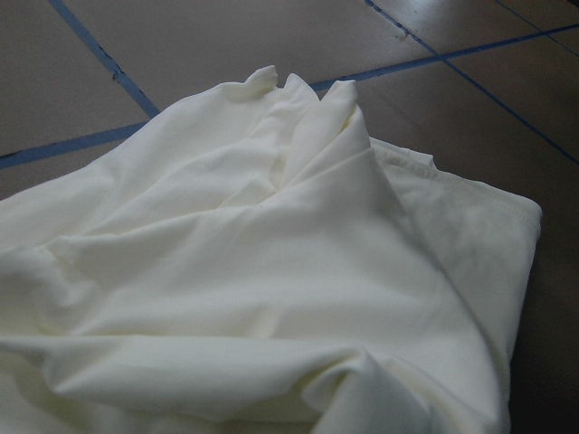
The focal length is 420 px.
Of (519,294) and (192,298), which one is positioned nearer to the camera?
(192,298)

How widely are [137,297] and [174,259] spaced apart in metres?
0.03

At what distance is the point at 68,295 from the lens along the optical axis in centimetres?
18.2

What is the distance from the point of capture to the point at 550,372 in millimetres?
257

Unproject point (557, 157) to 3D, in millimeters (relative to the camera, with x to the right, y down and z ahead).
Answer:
(291, -67, 455)

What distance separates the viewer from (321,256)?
23.6cm

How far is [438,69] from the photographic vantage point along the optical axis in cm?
50.5

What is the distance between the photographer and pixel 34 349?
0.16 meters

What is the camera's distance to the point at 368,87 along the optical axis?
0.42 m

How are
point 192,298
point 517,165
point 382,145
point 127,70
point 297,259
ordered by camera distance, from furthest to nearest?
1. point 517,165
2. point 382,145
3. point 127,70
4. point 297,259
5. point 192,298

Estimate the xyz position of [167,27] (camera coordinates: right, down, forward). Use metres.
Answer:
(-0.107, -0.169, 0.370)

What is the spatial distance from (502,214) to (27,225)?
1.078 feet

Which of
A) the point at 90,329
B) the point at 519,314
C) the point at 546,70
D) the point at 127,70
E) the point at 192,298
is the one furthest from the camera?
the point at 546,70

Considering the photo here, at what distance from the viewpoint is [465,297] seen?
26.9cm

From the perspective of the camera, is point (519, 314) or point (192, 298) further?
point (519, 314)

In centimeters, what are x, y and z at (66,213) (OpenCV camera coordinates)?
(-11.1, -0.3, 20.9)

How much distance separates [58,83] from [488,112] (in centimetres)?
42.4

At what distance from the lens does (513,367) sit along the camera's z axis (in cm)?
25.1

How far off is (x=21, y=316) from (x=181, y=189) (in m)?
0.10

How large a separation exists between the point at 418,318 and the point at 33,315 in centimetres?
18.7

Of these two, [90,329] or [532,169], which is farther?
[532,169]

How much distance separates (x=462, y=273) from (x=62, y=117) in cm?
27.6

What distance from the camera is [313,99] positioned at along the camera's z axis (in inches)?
13.41
